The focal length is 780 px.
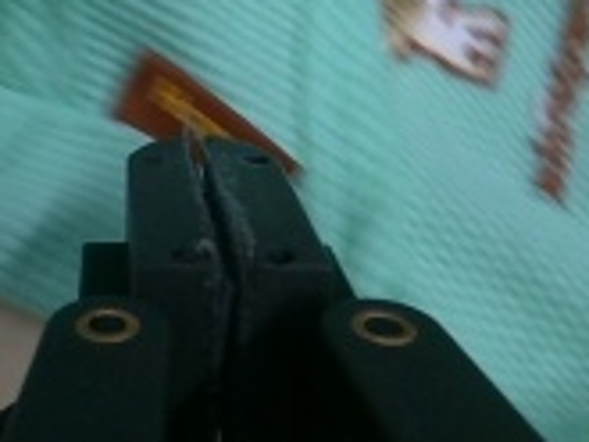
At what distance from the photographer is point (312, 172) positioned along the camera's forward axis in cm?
11.8

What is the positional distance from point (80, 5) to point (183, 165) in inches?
1.43

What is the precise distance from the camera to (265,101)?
0.12 m

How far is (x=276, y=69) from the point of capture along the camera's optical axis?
121mm

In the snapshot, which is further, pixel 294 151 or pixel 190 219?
pixel 294 151

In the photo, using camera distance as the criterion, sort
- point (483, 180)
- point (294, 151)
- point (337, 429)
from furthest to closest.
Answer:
point (483, 180)
point (294, 151)
point (337, 429)

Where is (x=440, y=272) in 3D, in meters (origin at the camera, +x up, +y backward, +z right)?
(-0.007, -0.120, 0.020)

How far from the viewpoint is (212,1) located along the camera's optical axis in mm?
117

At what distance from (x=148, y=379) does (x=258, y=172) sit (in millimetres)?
36

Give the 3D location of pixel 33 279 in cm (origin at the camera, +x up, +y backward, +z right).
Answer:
(-0.8, -9.8, -3.4)

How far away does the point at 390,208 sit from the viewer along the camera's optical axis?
0.12 meters

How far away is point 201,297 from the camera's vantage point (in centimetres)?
7.8

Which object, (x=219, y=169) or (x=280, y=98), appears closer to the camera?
(x=219, y=169)

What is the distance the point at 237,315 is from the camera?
0.08 meters

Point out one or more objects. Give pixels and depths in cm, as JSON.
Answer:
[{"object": "small orange label", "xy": [187, 105], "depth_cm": 11.5}]

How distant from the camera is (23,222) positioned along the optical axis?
0.10m

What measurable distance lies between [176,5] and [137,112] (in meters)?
0.02

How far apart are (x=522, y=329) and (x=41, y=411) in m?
0.08
